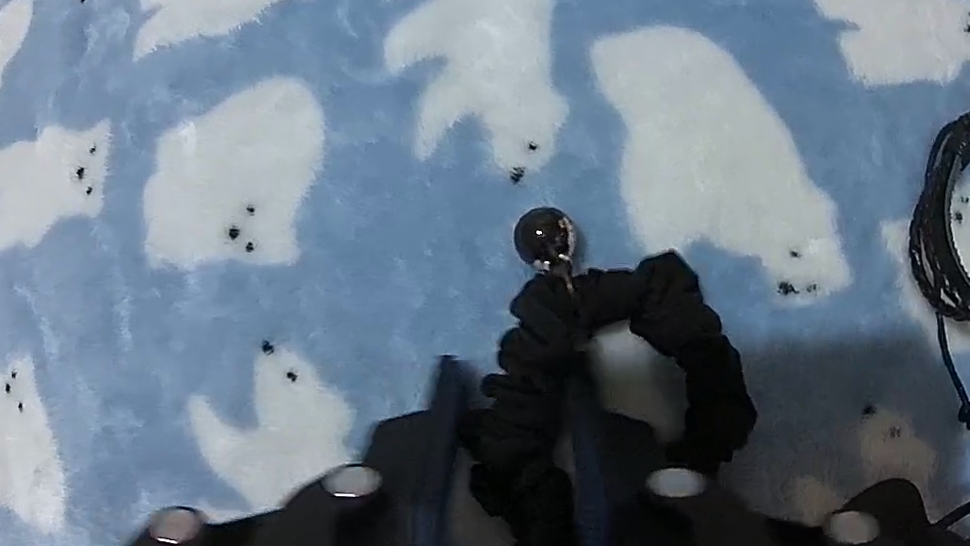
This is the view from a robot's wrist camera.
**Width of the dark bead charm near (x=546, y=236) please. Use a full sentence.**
The dark bead charm near (x=546, y=236) has a width of 0.014 m.

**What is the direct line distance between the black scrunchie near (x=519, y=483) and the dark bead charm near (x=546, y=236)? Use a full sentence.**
The distance of the black scrunchie near (x=519, y=483) from the dark bead charm near (x=546, y=236) is about 0.053 m.

